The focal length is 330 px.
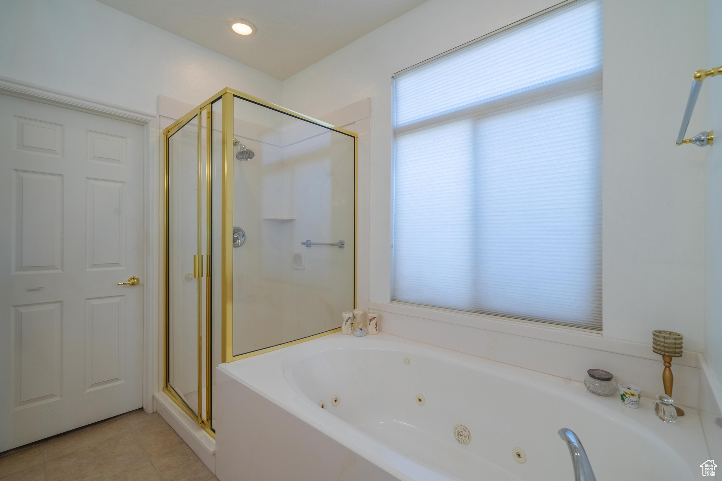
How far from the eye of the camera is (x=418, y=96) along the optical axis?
207 centimetres

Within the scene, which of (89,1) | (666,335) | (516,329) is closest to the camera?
(666,335)

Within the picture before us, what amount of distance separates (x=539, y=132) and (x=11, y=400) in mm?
3129

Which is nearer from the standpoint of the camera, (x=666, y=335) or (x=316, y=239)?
(x=666, y=335)

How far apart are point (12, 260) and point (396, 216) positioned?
7.23ft

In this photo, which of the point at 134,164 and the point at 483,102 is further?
the point at 134,164

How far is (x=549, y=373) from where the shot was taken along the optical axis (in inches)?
60.1

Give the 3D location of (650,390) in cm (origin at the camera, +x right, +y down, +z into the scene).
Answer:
(114, 59, 129)

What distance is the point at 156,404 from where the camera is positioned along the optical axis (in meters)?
2.21

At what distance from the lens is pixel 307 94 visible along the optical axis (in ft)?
9.11

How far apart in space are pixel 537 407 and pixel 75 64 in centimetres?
303

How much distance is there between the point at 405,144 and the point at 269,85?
1.54 m

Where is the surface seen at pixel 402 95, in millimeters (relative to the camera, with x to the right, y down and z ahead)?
(273, -949, 2150)

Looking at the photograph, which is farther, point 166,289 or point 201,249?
point 166,289

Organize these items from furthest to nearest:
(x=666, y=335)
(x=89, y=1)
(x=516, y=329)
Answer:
(x=89, y=1), (x=516, y=329), (x=666, y=335)

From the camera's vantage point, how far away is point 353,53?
2.41 m

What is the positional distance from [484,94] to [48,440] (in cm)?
316

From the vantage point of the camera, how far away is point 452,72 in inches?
75.6

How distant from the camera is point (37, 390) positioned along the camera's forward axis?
6.18ft

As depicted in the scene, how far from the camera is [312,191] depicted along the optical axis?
209cm

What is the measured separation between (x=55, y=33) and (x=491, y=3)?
2.43 metres

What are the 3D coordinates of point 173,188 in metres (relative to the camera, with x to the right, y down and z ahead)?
(-1.25, -0.34, 2.19)

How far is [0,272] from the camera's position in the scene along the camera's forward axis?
1778mm
